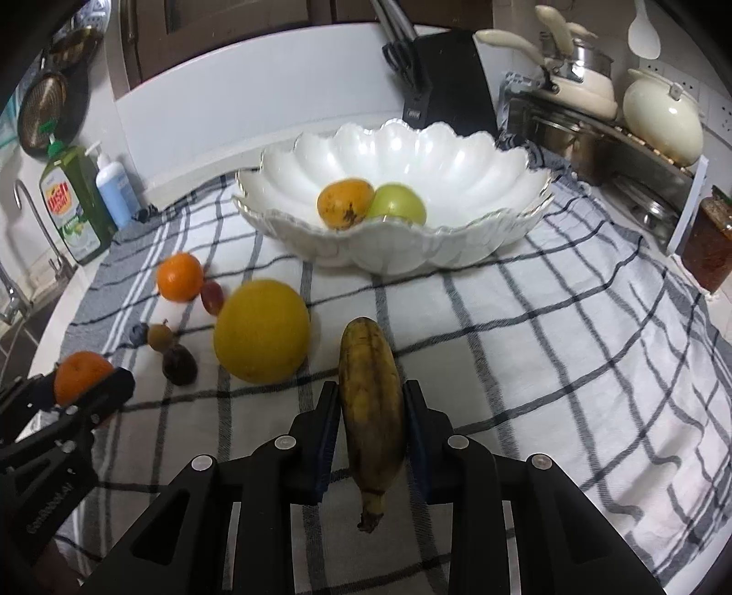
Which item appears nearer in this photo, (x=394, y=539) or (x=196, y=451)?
(x=394, y=539)

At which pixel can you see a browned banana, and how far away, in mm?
[373,403], 98 mm

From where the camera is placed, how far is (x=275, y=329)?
0.13 m

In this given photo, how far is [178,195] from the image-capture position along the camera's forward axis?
40.2cm

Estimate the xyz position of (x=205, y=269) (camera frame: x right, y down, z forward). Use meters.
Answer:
(-0.162, -0.045, 0.242)

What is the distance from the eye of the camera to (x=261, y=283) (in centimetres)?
14.8

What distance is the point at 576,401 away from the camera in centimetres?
13.3

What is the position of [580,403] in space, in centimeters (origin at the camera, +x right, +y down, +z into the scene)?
(12.9, 5.4, 13.2)

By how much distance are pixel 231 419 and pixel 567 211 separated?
15.70 inches

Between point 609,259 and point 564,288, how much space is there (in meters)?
0.09

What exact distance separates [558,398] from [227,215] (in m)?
0.38

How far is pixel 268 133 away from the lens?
40.1cm

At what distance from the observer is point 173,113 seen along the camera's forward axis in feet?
0.99

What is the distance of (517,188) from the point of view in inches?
8.94

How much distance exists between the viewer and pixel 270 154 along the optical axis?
0.859 ft

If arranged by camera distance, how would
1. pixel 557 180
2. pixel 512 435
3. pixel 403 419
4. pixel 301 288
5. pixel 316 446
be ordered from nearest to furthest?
pixel 316 446 → pixel 403 419 → pixel 512 435 → pixel 301 288 → pixel 557 180

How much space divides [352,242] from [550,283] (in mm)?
167

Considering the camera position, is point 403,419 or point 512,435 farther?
point 512,435
